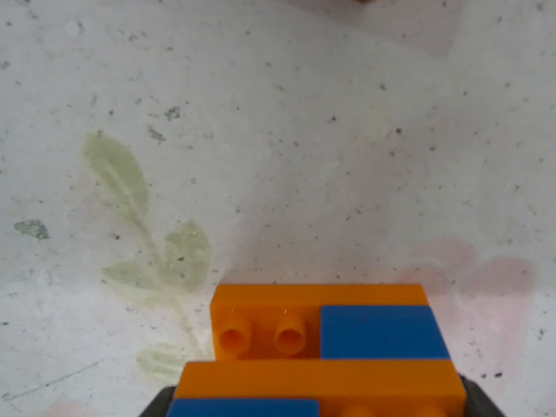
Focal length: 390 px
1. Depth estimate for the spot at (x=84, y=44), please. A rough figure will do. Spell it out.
One hundred one millimetres
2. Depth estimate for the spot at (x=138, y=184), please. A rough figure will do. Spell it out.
One hundred fourteen millimetres
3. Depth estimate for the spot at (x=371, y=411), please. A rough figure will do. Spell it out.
Eighty-four millimetres
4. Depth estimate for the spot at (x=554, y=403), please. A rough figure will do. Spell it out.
One hundred thirty millimetres
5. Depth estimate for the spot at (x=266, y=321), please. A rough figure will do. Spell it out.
One hundred fourteen millimetres
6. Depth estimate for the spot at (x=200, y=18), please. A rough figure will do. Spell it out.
Ninety-five millimetres
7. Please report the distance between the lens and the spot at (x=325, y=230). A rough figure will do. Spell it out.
One hundred fourteen millimetres
